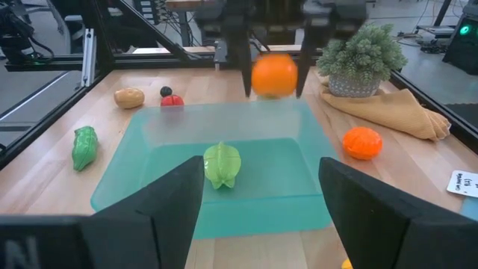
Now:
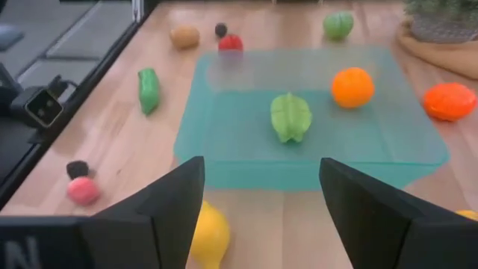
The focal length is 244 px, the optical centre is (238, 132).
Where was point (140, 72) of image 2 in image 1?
[76, 131]
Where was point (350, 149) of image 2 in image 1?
[281, 191]
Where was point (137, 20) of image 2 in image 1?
[86, 85]
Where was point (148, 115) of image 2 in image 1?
[79, 172]
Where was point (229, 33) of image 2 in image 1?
[173, 94]
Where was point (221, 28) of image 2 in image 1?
[165, 90]
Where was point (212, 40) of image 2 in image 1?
[156, 101]
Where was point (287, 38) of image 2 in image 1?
[227, 98]
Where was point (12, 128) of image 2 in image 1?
out of view
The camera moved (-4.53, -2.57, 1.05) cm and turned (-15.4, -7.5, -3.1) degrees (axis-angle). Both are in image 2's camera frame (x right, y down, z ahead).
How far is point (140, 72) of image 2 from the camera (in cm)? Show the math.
Same point in image 1: (76, 131)
Lens distortion: small
With the camera's turn undone = (76, 131) rotated by (15.4, 7.5, 3.1) degrees = (115, 58)
Shift in x = 115 − 140 = -25 px
Pixels from centre = 115 − 238 = -123 px
Depth = (focal length × move right − pixels from centre × move ahead) ÷ shift = (244 × (-4.53) − (-123) × 1.05) ÷ (-25) = (-1105.32 − (-129.15)) ÷ (-25) = -976.17 ÷ (-25) = 39.0 cm
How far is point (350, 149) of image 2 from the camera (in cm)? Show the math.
Same point in image 1: (281, 191)
Lens distortion: small
With the camera's turn undone = (281, 191) rotated by (15.4, 7.5, 3.1) degrees = (312, 128)
Shift in x = 312 − 350 = -38 px
Pixels from centre = 312 − 238 = 74 px
Depth = (focal length × move right − pixels from centre × move ahead) ÷ shift = (244 × (-4.53) − 74 × 1.05) ÷ (-38) = (-1105.32 − 77.7) ÷ (-38) = -1183.02 ÷ (-38) = 31.1 cm
